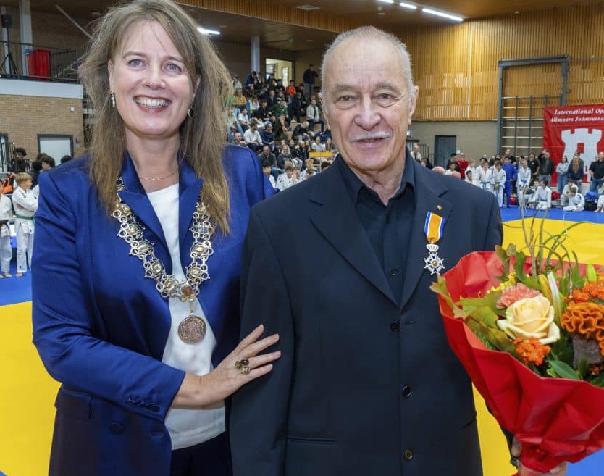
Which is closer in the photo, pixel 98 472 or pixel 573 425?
pixel 573 425

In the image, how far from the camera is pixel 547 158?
21289 millimetres

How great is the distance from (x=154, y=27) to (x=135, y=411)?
3.64ft

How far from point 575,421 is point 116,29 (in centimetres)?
159

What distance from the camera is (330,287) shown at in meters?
1.57

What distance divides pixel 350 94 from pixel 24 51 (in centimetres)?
1987

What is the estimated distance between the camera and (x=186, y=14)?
1.88 meters

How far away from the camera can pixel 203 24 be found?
75.8 feet

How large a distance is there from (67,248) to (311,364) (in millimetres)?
759

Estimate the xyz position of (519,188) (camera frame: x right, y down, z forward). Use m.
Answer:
(6.83, -1.58, 19.30)

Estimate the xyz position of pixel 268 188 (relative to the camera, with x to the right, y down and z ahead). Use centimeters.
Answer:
(-12, -18, 214)

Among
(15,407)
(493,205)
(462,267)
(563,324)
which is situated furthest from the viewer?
(15,407)

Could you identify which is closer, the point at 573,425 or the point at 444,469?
the point at 573,425

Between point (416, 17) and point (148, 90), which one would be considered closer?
point (148, 90)

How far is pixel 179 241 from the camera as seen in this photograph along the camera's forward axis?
185 cm

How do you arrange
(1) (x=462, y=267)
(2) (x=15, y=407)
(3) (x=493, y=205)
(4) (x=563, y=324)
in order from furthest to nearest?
(2) (x=15, y=407)
(3) (x=493, y=205)
(1) (x=462, y=267)
(4) (x=563, y=324)

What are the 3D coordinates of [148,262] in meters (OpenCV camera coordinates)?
(-0.45, 0.07, 1.77)

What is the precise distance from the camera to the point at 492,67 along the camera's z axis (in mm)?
25589

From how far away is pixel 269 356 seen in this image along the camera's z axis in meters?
1.57

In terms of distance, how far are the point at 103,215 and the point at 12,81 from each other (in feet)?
56.6

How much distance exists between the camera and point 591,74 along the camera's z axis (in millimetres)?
23311

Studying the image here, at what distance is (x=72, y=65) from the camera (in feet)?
56.5

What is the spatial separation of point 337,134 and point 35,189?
30.7 feet
